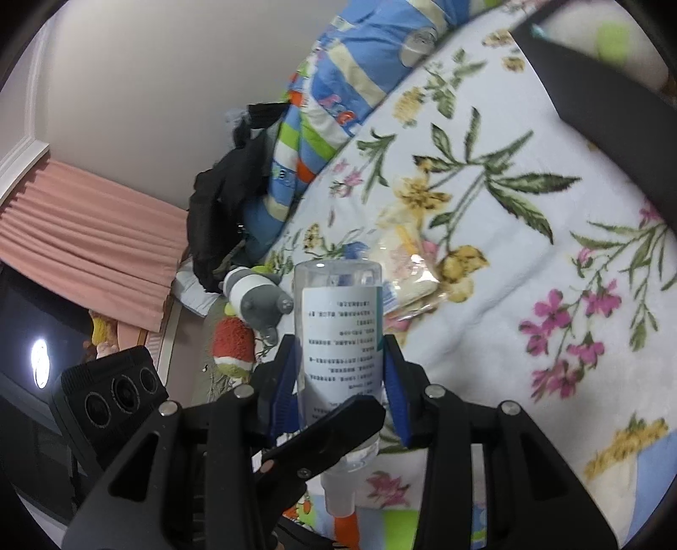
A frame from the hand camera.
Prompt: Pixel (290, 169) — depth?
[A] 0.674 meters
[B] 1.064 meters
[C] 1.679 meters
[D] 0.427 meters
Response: A

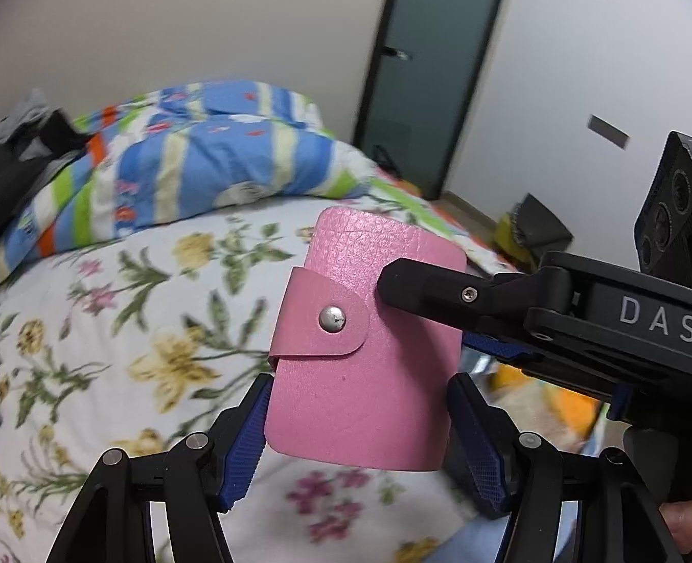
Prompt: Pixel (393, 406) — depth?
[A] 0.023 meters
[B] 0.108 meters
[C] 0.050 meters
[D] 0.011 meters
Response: B

